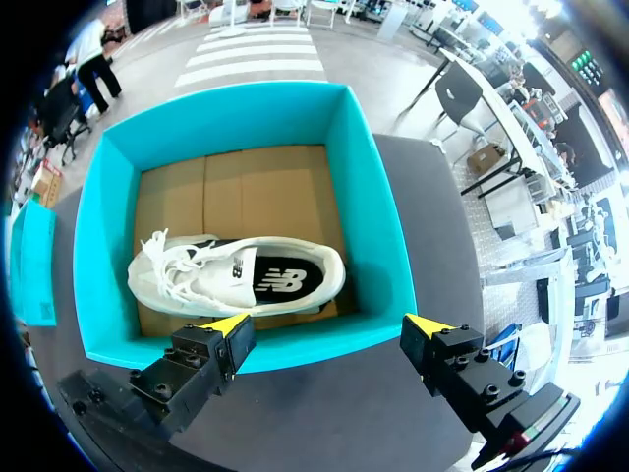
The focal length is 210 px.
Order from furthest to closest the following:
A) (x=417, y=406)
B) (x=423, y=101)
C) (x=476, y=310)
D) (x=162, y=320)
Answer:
(x=423, y=101), (x=476, y=310), (x=417, y=406), (x=162, y=320)

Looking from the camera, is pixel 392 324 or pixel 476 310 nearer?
pixel 392 324

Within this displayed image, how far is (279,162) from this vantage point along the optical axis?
1.034 feet

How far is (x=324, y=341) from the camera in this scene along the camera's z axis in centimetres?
17.0

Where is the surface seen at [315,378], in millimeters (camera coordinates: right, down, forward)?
(-19, 203, 261)

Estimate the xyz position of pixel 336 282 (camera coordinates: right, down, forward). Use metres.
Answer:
(0.007, 0.036, 0.179)

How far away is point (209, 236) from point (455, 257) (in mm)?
442

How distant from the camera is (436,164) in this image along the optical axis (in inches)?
16.46

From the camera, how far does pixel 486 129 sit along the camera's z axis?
169.1 cm

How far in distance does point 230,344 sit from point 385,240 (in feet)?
0.554

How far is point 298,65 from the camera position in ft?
4.714

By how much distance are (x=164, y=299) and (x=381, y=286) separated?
0.807 ft

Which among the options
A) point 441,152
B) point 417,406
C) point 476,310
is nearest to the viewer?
point 417,406

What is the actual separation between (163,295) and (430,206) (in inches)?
18.17

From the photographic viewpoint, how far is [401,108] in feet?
5.184

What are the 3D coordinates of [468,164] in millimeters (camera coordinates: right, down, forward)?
(1425, -787, 1654)

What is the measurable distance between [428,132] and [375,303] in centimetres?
197.5

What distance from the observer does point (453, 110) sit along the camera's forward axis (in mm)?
1047

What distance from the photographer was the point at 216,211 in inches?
10.89

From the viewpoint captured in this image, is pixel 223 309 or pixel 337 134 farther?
pixel 337 134

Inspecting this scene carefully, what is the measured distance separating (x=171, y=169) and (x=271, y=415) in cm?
43.6

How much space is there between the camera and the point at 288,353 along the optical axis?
15.1 cm

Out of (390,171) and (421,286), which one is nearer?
(421,286)
